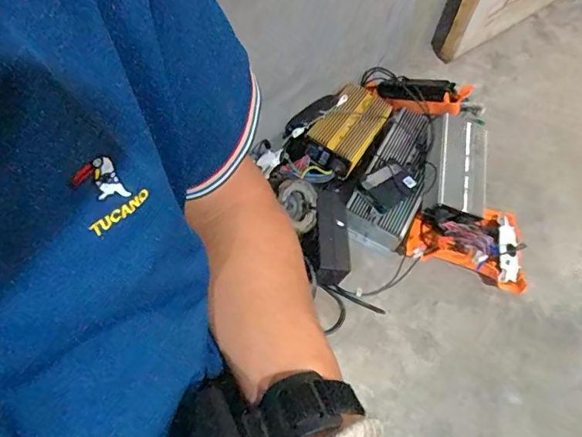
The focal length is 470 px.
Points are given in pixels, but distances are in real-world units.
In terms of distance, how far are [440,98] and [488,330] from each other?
0.516 metres

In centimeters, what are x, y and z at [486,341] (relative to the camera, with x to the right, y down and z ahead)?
(39.5, 24.8, 94.0)

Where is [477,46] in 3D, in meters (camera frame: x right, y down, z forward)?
(0.520, -0.479, 1.298)

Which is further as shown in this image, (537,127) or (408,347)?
(537,127)

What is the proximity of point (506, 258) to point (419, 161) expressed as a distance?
0.269 metres

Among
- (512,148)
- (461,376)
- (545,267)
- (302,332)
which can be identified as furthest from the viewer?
(512,148)

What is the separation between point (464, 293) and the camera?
97.7cm

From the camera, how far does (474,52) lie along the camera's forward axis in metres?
1.275

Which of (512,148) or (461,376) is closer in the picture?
(461,376)

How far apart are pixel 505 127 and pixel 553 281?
1.329 feet

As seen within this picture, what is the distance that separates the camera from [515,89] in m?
1.222

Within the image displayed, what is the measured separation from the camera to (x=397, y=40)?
1.118 metres

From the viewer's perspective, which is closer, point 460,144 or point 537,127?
point 460,144

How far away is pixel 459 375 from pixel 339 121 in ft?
1.874

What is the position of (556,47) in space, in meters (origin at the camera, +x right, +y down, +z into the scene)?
(0.735, -0.474, 1.291)

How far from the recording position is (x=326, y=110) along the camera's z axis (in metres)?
1.016

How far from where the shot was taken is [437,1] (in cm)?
124.8

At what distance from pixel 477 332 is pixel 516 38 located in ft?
2.779

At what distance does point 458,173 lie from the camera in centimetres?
98.3

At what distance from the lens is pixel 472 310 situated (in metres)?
0.963

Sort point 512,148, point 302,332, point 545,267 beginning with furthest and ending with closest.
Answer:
1. point 512,148
2. point 545,267
3. point 302,332

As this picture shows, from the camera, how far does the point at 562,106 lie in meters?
1.211

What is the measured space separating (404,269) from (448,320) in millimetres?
136
